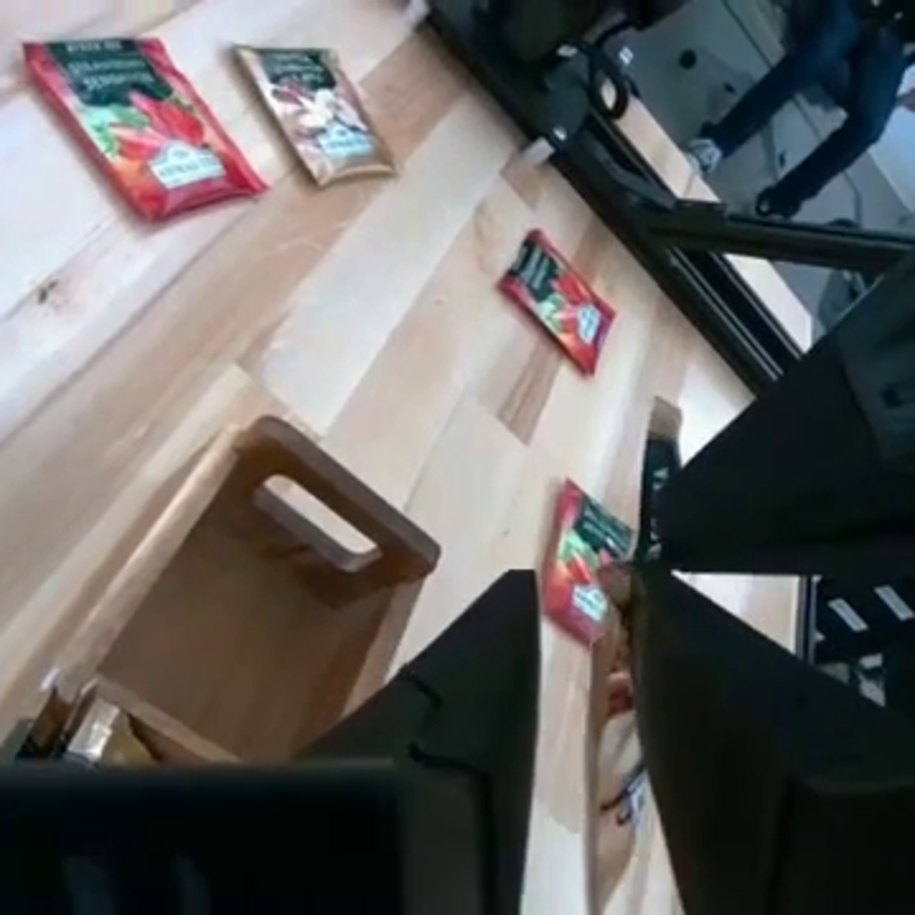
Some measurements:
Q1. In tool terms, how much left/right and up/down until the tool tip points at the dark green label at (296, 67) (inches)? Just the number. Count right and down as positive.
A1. (-4.5, -3.9)

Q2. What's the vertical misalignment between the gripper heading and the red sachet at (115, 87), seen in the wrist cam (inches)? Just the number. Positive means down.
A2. -3.3

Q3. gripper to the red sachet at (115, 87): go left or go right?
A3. left

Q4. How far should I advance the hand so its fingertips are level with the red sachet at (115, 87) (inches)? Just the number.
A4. 9.6

